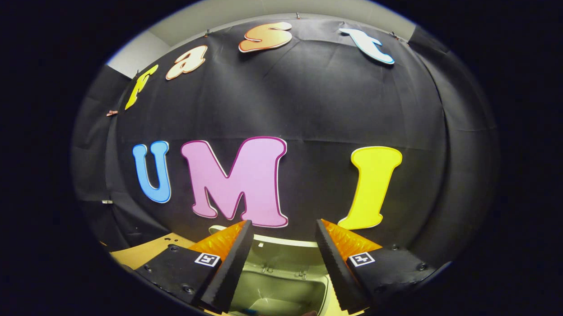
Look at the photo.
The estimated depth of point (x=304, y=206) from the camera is 14 inches.
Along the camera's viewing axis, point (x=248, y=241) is 4 inches out.
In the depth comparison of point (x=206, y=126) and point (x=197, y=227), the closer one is point (x=206, y=126).
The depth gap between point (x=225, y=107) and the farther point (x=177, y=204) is 3 inches.
